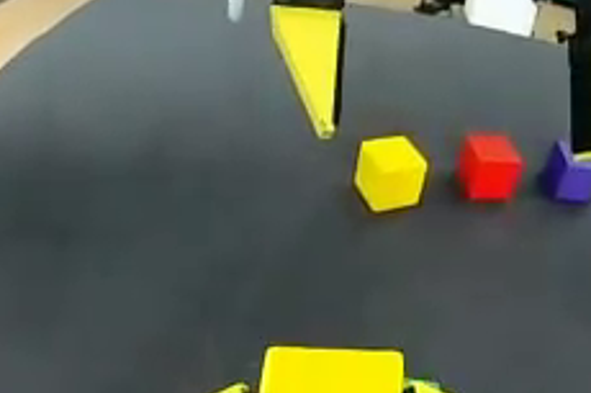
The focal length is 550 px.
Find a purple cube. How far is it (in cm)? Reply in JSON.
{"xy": [574, 181], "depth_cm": 34.3}
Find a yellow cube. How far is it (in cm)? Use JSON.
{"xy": [391, 173], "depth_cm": 30.7}
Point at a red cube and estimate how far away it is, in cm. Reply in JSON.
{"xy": [489, 168], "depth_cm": 32.8}
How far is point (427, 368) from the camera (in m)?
0.237
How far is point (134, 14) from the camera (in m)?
0.508
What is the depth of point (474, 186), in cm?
33.6
